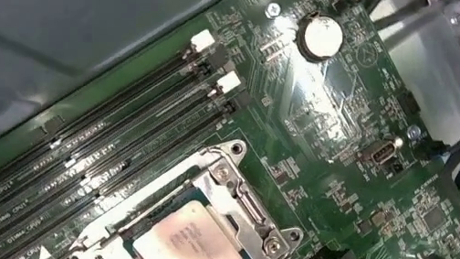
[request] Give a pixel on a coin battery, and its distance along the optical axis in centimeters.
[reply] (319, 36), 17.8 centimeters
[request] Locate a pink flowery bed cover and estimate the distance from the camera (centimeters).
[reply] No pink flowery bed cover in view, so I can't say.
